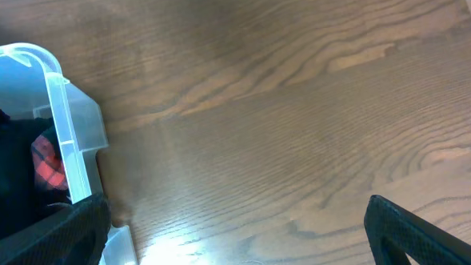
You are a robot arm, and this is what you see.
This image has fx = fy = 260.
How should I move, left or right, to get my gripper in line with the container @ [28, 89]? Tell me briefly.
Going by the photo, left.

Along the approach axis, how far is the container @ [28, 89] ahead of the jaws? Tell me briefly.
Still 18.7 cm.

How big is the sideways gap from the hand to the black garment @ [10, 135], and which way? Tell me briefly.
Close to 21.5 cm to the left.

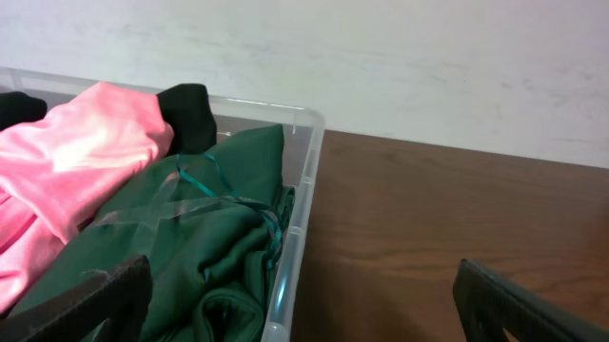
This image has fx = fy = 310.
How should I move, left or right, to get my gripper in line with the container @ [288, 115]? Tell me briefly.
Going by the photo, left.

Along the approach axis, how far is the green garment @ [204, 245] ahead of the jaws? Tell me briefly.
Still 3.4 cm.

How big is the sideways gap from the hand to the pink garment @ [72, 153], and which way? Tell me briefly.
Close to 16.4 cm to the left.

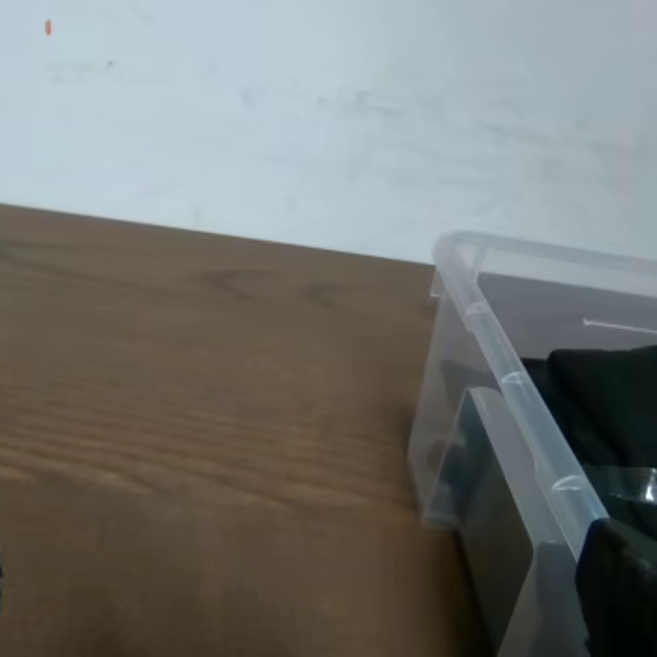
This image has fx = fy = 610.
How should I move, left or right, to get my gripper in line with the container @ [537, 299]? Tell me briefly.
Going by the photo, right.

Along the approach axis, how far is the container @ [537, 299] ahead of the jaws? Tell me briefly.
Still 24.8 cm.

